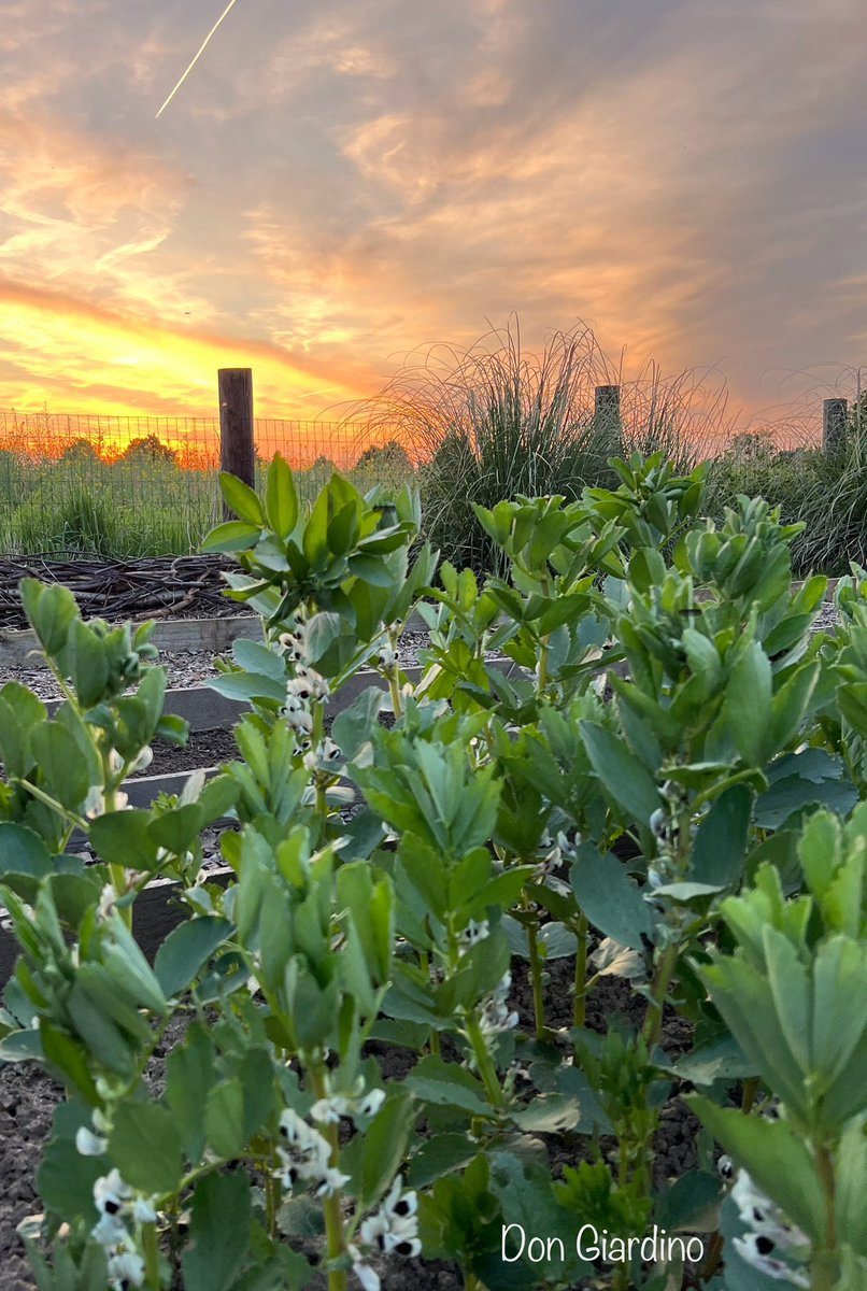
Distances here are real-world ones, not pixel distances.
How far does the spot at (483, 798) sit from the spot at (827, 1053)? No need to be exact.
Approximately 26 centimetres.
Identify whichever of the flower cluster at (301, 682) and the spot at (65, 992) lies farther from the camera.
That's the flower cluster at (301, 682).
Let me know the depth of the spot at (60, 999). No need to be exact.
Maybe 72 centimetres.
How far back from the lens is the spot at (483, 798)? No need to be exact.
Approximately 84 centimetres.
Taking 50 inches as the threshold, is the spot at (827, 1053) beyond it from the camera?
no
